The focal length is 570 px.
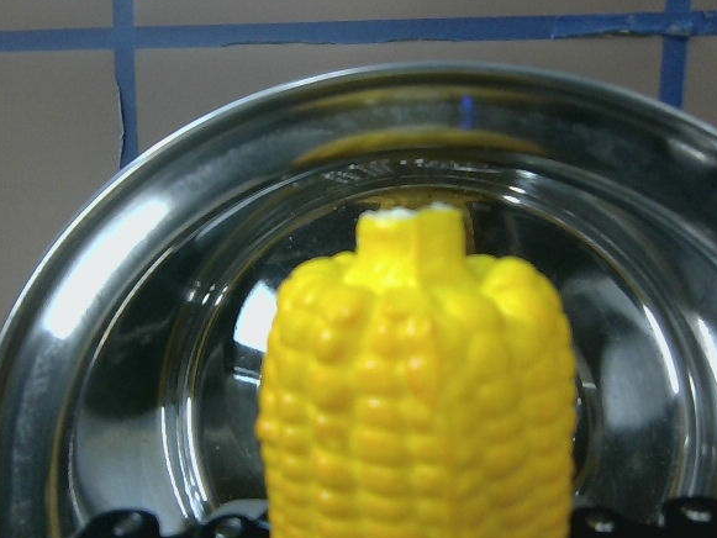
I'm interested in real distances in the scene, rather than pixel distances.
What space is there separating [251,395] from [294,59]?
147 millimetres

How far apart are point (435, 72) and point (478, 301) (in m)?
0.06

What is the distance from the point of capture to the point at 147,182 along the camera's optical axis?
14.0cm

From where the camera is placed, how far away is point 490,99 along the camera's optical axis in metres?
0.13

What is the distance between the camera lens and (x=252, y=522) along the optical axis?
11.7 cm

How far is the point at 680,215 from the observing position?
131 millimetres

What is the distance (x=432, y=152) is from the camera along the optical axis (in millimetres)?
145

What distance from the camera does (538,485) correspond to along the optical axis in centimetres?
10.5

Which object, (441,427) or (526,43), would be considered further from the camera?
(526,43)

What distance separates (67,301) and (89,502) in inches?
2.68

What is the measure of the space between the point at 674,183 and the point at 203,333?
160 mm

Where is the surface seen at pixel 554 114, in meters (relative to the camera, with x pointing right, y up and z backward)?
(0.043, 0.034, -0.126)

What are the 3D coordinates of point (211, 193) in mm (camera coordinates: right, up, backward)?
(-37, 19, -145)

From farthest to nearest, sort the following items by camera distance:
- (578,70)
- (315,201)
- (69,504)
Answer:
1. (578,70)
2. (315,201)
3. (69,504)

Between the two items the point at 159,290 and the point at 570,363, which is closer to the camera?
the point at 570,363

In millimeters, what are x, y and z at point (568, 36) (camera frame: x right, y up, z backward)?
(88, 98, -241)

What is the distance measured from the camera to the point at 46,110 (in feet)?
0.89

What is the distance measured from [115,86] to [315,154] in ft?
0.56

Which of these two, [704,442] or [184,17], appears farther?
[184,17]

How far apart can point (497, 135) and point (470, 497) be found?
79 millimetres

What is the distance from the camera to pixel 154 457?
0.672ft

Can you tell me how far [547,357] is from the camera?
10.3 centimetres

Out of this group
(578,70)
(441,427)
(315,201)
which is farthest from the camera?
(578,70)
